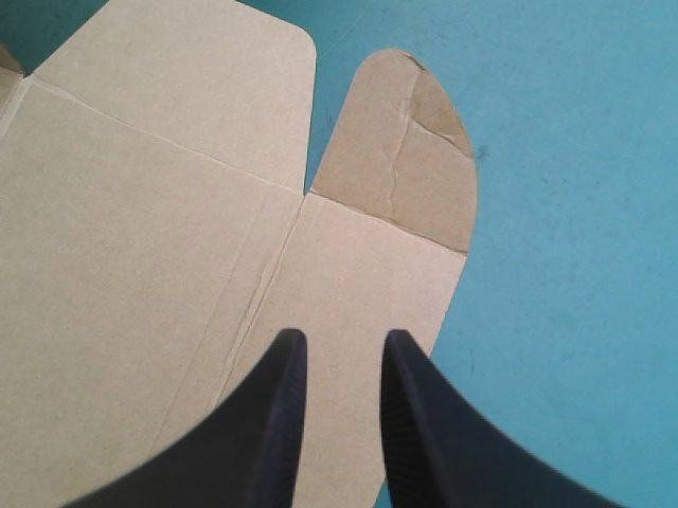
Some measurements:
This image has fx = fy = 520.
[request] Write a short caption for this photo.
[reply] Unfolded cardboard on a blue surface
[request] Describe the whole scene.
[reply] A piece of brown cardboard with fold lines and rounded flaps lies flat on a blue surface, filling much of the left and middle of the view. One flap near the top is creased. Two dark gripper fingers reach in from the bottom edge.
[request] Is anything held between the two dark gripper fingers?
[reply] No, the two fingers are apart with nothing held between them.
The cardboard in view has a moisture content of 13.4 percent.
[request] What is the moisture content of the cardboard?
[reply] 13.4 percent
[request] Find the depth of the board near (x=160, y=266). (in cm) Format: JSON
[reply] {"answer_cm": 30.0}
